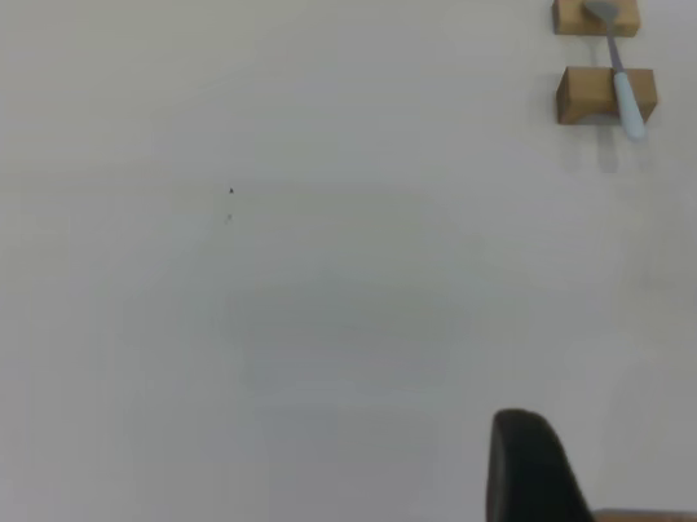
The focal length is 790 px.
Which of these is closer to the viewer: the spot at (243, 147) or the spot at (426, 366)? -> spot at (426, 366)
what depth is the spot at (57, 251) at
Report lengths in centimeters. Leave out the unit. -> 53.6
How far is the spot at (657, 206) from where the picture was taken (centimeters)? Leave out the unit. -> 55.3
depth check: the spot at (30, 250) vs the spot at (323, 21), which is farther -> spot at (323, 21)
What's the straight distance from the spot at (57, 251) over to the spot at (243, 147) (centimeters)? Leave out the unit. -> 14.7
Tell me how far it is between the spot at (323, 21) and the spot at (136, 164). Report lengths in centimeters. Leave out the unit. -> 18.9
